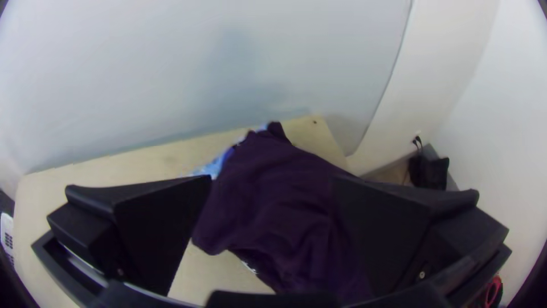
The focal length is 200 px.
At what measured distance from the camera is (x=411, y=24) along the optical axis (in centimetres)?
35.9

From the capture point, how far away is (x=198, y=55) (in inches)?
12.00

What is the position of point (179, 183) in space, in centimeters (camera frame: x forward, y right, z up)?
(7.3, -3.9, -2.2)

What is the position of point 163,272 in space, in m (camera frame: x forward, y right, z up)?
(0.053, -0.044, -0.057)

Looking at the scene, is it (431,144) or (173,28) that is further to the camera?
(431,144)

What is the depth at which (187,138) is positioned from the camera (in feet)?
1.416

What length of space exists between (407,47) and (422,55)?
104 millimetres

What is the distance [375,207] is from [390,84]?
0.583m

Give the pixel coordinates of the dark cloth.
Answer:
[268,205]

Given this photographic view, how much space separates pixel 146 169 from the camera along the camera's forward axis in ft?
1.026

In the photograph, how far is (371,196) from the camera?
6.7cm

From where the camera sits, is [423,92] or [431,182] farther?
[431,182]

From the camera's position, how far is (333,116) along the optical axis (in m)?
0.554

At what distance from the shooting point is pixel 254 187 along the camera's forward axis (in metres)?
0.205

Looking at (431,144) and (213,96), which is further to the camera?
(431,144)

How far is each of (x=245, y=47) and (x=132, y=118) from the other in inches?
11.11

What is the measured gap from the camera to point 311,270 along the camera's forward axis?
0.158 meters
